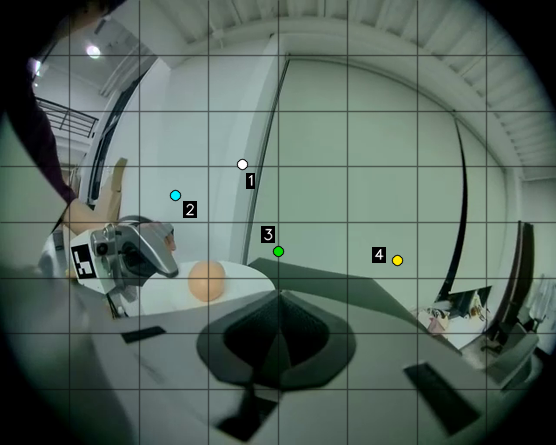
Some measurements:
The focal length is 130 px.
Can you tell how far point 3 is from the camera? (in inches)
29.2
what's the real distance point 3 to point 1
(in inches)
19.4
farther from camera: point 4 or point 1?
point 4
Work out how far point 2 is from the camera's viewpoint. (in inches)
25.5
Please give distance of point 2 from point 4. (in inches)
57.1
